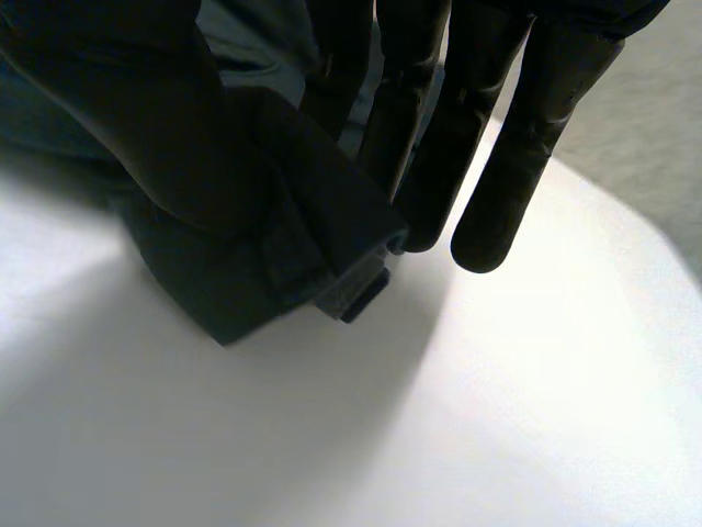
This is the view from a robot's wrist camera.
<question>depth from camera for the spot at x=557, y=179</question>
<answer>about 20.4 inches</answer>
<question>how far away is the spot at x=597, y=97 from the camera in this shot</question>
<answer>about 21.6 inches</answer>
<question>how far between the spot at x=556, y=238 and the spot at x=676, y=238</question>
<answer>about 13.8 inches</answer>
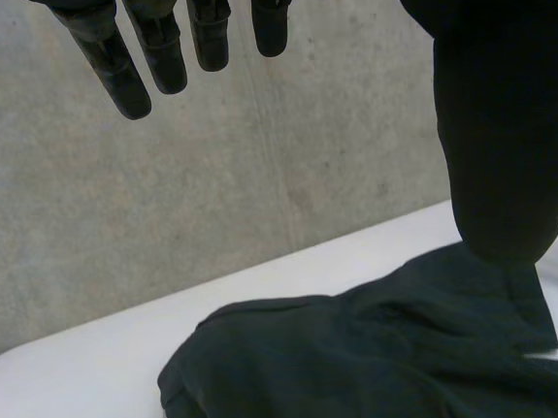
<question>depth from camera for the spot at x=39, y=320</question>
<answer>about 25.8 inches</answer>
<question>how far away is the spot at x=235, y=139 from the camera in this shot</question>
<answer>about 26.8 inches</answer>
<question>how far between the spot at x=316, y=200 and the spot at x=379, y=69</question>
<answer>about 11.1 inches</answer>
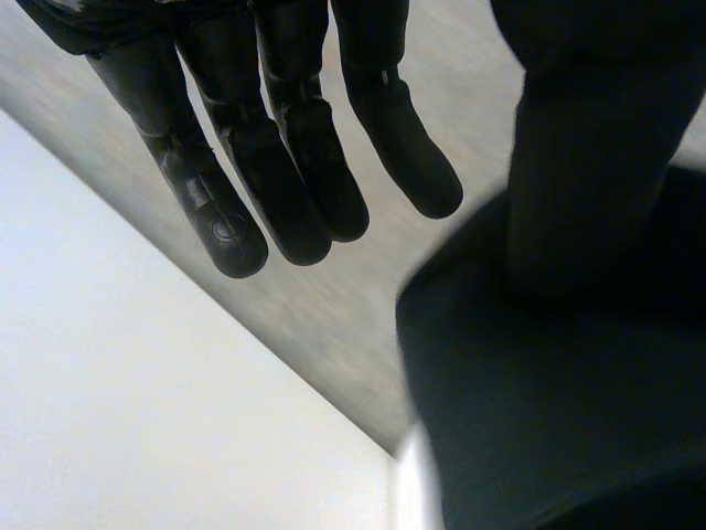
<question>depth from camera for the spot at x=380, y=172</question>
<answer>about 20.3 inches</answer>
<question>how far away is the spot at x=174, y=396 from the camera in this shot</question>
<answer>about 17.2 inches</answer>
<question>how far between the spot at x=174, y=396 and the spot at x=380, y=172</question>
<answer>about 13.1 inches</answer>
